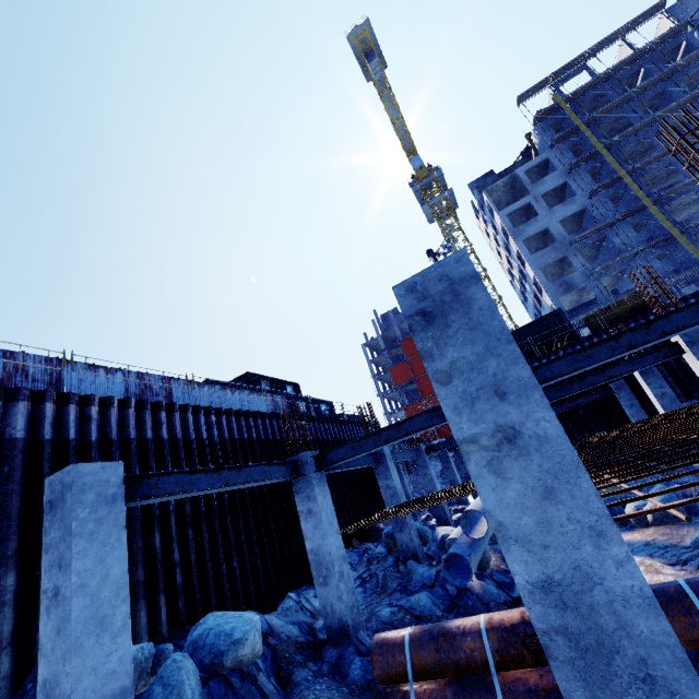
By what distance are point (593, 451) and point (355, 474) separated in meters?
14.5

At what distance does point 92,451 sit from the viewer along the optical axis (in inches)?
347

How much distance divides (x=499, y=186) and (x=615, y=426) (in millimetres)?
34366

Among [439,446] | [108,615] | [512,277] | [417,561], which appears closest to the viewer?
[108,615]

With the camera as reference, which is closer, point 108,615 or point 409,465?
point 108,615

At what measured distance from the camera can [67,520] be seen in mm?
4035

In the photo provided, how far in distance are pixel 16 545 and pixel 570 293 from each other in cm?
4502

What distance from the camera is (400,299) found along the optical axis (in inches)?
106

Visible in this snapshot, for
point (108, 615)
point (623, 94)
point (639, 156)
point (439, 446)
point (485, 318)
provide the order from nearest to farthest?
point (485, 318) → point (108, 615) → point (439, 446) → point (623, 94) → point (639, 156)

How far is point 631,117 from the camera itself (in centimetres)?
3750

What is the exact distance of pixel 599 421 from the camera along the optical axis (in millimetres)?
20188

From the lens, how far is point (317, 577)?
7.71 metres

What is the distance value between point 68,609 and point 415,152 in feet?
237

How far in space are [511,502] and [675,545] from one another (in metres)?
9.03

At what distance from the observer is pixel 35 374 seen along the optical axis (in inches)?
421

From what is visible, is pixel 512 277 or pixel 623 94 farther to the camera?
pixel 512 277

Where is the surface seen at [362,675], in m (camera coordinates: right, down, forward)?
(0.22, 5.79, 6.21)

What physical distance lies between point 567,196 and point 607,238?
809 centimetres

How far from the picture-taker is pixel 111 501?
443 cm

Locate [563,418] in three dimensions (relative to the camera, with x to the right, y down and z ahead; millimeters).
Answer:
(12887, 4186, 21094)

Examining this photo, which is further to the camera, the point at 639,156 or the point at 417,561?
the point at 639,156

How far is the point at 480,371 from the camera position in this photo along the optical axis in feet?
7.60

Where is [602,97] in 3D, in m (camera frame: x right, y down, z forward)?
(29.73, -29.60, 41.09)
